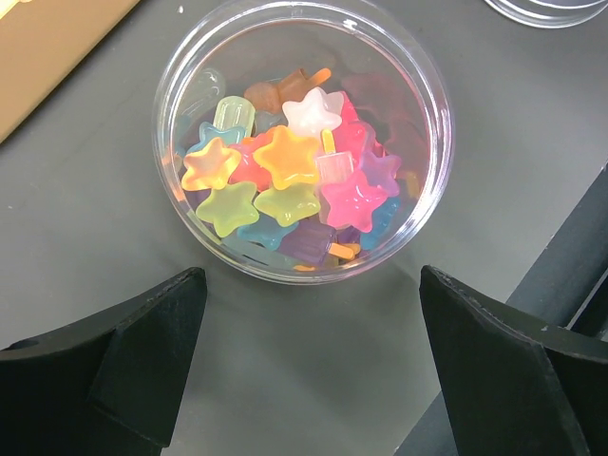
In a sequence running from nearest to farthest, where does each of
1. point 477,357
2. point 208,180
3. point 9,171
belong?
point 477,357
point 208,180
point 9,171

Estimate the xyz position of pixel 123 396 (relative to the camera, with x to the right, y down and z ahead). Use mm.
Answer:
(-44, 39, 86)

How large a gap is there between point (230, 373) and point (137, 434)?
59mm

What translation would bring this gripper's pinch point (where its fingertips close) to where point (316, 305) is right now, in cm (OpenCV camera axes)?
(0.2, 1.3, 0.7)

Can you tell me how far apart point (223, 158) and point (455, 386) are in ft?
0.35

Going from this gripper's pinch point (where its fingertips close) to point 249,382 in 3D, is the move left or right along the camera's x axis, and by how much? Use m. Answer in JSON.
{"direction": "left", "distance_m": 0.025}

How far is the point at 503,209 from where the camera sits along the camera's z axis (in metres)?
0.17

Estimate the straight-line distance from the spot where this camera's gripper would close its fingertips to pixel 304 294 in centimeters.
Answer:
1.1

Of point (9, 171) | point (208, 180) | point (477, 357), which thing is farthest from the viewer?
point (9, 171)

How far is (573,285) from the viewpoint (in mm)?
172

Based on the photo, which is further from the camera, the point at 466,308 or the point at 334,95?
the point at 334,95

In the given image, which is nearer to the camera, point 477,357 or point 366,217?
point 477,357

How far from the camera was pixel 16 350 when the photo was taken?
6.9 cm

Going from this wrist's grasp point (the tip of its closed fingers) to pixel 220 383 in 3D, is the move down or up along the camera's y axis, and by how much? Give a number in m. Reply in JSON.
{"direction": "down", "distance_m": 0.044}

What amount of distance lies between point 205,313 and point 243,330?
0.68 inches

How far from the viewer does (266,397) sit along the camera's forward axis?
151 millimetres

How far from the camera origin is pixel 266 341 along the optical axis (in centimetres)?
15.3

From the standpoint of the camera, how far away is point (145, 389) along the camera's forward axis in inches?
3.84

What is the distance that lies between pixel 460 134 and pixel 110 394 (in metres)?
0.16

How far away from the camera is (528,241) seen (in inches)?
6.49

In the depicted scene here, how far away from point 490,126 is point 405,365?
0.11 metres

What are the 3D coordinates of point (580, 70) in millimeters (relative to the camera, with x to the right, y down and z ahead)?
(129, -75, 175)

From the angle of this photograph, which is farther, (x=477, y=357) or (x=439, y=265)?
(x=439, y=265)

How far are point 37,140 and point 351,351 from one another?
0.16m

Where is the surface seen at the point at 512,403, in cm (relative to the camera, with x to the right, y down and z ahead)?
(4.4, 3.8, 8.0)

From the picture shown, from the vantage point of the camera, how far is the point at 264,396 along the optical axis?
0.494 ft

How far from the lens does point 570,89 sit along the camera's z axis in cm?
17.3
